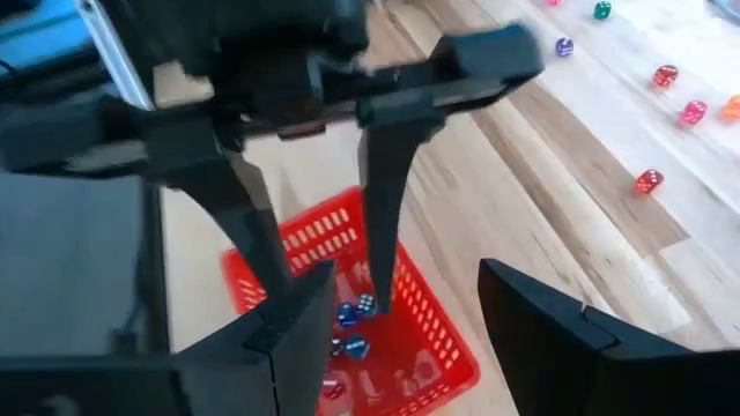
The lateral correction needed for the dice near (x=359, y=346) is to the left.
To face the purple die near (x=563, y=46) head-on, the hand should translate nineteen centimetres right and eight centimetres up.
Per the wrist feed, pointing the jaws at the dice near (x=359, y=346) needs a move down.
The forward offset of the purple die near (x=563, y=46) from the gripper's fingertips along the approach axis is thirty-four centimetres.
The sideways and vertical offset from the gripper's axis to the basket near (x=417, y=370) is two centimetres right and fourteen centimetres down.
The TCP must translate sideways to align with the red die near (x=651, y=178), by twenty-one centimetres right.
